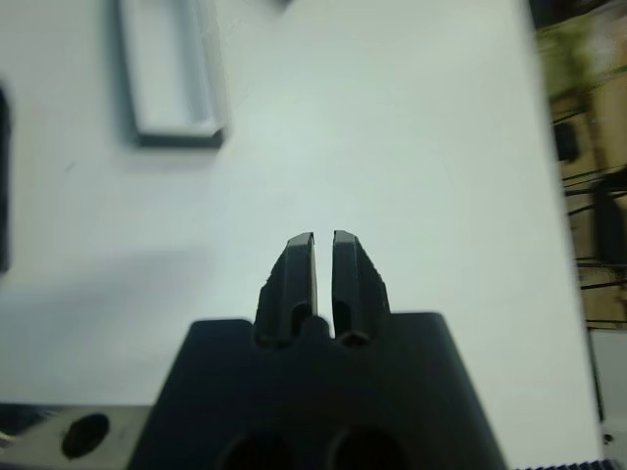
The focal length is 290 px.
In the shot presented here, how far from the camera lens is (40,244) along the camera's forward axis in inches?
5.71

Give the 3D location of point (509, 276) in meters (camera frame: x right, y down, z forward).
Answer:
(0.244, 0.034, 0.381)

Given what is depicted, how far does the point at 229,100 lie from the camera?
206 mm

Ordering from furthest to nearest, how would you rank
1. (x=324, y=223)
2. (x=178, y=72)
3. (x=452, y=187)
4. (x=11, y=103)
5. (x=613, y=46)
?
(x=613, y=46) > (x=452, y=187) > (x=324, y=223) > (x=178, y=72) > (x=11, y=103)

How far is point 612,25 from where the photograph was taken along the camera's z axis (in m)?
1.76

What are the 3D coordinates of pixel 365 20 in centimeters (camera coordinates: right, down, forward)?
(4.2, -22.9, 28.6)

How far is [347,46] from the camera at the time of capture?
27.0 cm

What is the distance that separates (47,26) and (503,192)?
468 millimetres

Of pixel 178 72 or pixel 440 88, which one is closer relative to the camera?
pixel 178 72

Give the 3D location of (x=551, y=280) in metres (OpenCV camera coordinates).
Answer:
(0.349, 0.045, 0.445)

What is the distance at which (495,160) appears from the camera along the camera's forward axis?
392 mm

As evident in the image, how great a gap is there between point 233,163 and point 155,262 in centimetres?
8.4

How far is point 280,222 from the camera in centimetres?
21.8

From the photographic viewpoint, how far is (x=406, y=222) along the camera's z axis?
289mm

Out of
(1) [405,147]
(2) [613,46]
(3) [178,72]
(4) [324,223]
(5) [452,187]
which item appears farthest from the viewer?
(2) [613,46]

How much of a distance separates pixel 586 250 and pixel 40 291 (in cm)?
279.8

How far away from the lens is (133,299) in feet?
0.54

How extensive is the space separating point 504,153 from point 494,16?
22.6 cm

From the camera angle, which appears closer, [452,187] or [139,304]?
[139,304]

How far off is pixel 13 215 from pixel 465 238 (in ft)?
1.24

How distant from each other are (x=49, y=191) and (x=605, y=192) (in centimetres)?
263.4

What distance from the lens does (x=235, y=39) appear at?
21.1 centimetres

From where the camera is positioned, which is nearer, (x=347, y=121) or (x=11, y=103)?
(x=11, y=103)
